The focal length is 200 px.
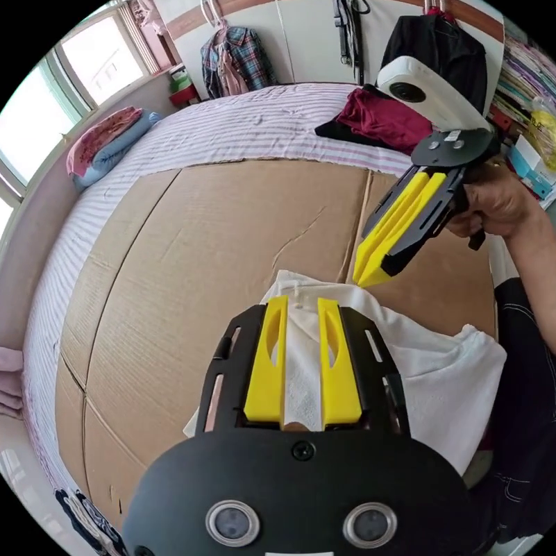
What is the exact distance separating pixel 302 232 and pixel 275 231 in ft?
0.182

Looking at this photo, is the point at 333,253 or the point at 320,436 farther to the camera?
the point at 333,253

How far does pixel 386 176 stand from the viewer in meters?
0.406

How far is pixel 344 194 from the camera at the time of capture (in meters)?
0.404

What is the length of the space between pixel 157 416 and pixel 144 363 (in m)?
0.121

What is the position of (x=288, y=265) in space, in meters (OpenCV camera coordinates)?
(0.019, -0.024, 0.365)

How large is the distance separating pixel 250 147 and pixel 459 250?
715 mm

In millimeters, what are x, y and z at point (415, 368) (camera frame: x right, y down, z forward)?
(193, 124, 212)

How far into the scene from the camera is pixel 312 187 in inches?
16.99

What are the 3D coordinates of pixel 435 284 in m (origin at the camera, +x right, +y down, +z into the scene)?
(0.288, 0.004, 0.286)

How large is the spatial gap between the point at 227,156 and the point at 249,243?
462 millimetres

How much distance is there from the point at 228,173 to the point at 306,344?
52.3 centimetres

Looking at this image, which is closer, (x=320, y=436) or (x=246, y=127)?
(x=320, y=436)

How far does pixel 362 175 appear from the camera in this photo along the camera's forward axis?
1.372 feet

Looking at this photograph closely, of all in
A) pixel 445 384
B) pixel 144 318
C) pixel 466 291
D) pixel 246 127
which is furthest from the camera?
pixel 246 127

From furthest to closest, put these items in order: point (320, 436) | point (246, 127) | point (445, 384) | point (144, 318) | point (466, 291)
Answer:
1. point (246, 127)
2. point (144, 318)
3. point (466, 291)
4. point (445, 384)
5. point (320, 436)

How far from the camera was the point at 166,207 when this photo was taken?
1.837 feet

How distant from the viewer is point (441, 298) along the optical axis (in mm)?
274

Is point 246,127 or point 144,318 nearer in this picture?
point 144,318

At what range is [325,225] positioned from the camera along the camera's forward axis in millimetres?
382

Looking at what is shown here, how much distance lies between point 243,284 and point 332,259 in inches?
6.77

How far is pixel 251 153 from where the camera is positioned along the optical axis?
2.008ft

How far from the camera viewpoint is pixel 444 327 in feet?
0.827
